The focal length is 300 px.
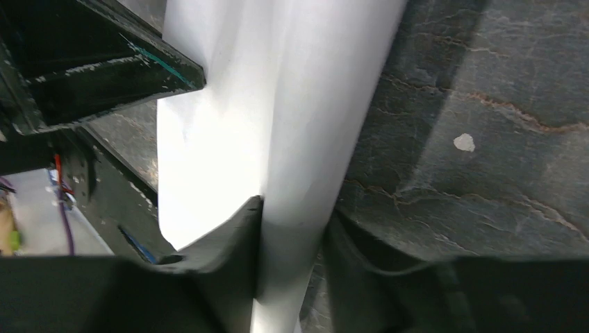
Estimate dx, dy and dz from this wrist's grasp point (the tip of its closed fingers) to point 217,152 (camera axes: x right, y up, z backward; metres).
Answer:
(-0.046, 0.026, -0.039)

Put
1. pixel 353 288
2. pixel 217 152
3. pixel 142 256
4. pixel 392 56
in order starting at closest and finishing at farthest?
pixel 353 288 < pixel 392 56 < pixel 217 152 < pixel 142 256

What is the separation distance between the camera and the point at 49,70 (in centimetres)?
12.8

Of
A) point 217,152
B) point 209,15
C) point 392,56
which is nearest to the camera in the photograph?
point 392,56

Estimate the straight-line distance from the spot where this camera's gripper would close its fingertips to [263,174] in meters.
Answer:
0.03

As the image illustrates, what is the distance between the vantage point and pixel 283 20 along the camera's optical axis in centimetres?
13.6

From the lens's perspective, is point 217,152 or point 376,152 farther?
point 217,152

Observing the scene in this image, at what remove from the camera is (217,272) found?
0.07 meters

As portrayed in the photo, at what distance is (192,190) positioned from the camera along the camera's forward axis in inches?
8.53

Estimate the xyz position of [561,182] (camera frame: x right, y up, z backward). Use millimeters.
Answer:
(87, -5, -97)

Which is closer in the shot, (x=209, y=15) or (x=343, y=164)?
(x=343, y=164)

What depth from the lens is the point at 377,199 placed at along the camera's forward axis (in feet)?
0.45

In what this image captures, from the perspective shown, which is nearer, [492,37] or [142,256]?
[492,37]

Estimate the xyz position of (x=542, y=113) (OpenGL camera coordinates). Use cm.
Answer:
(8.0, 1.7, -9.5)

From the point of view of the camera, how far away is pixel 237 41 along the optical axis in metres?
0.15

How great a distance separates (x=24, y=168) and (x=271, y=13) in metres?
0.36

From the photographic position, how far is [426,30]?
0.11 metres

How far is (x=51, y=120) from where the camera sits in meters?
0.13

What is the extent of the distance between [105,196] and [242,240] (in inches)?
11.53

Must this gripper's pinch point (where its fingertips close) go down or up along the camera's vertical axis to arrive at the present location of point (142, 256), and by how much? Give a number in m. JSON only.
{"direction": "down", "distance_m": 0.071}

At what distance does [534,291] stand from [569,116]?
0.09 m

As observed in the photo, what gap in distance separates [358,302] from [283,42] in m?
0.12

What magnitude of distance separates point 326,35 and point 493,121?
6.5cm

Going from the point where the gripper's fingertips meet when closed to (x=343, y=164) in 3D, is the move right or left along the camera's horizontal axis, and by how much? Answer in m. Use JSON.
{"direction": "right", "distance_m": 0.020}

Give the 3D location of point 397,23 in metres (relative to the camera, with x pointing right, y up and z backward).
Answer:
(0.039, 0.053, -0.110)

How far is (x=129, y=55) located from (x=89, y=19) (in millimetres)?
21

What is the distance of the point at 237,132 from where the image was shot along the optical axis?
6.77 inches
